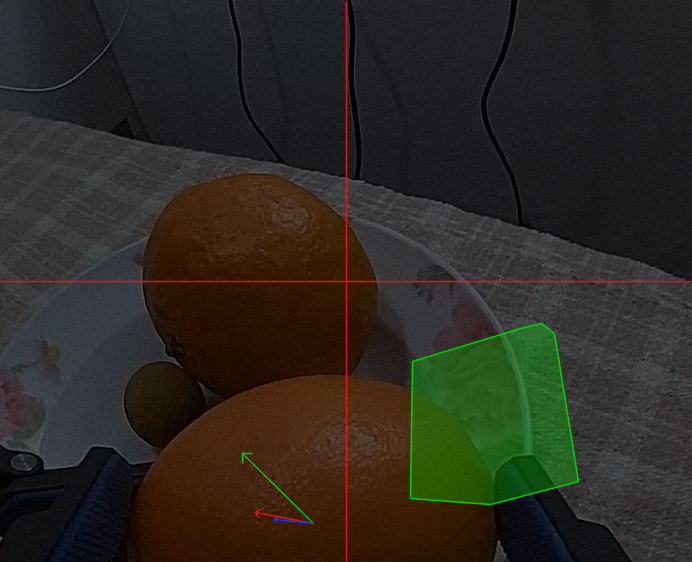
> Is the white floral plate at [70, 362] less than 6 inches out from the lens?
no
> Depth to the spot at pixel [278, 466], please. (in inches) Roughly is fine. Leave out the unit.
4
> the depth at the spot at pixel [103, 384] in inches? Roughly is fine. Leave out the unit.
8
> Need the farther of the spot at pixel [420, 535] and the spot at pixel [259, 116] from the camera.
spot at pixel [259, 116]
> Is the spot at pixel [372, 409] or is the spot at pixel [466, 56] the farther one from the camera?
spot at pixel [466, 56]
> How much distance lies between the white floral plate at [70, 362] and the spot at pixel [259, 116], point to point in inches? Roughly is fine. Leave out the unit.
15
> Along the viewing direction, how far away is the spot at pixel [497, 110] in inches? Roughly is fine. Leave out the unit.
16
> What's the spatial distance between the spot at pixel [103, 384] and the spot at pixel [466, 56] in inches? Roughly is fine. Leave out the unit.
13
